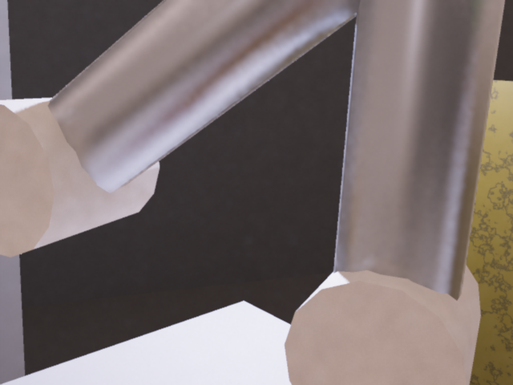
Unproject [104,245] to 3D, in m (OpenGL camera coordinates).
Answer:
(-0.771, -0.267, -2.795)

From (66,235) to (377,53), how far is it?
0.767ft

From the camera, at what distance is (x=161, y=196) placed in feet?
9.354

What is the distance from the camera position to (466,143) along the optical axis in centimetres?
29.1

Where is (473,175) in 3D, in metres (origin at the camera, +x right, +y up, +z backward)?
(0.119, 0.009, -0.302)

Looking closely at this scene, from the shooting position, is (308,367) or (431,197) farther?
(308,367)

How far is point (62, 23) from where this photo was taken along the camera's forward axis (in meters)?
2.483

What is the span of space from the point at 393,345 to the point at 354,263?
50 mm

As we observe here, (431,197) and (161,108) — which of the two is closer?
(431,197)

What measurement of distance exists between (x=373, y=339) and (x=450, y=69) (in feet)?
0.485

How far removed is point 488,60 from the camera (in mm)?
287

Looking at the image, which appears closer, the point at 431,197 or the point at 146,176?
the point at 431,197

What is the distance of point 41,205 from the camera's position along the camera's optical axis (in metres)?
0.341

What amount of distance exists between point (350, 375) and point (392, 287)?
0.059 m

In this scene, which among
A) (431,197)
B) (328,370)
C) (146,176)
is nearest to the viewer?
(431,197)

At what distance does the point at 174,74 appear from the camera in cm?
32.1

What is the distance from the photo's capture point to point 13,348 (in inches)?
81.56

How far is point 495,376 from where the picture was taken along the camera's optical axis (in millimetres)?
811

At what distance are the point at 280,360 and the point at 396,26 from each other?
0.428 metres

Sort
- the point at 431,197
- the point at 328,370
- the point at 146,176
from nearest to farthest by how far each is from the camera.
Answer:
the point at 431,197
the point at 328,370
the point at 146,176

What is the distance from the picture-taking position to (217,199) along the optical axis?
297.5 centimetres

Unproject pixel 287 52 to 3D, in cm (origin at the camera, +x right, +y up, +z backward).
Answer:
(1.8, 8.2, -32.1)

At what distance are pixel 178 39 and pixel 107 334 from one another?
2373 millimetres
